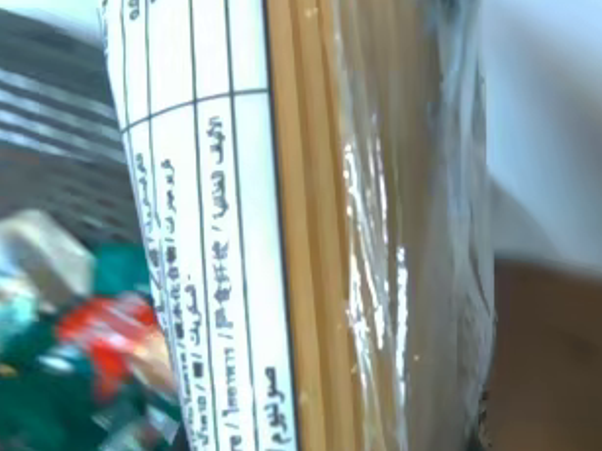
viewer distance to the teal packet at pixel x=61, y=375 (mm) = 450
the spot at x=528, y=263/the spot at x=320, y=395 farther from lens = spot at x=528, y=263
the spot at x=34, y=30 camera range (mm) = 436
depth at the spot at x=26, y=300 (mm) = 512
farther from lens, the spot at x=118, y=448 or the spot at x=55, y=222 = spot at x=55, y=222
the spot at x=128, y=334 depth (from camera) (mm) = 479
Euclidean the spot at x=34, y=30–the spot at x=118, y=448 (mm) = 281
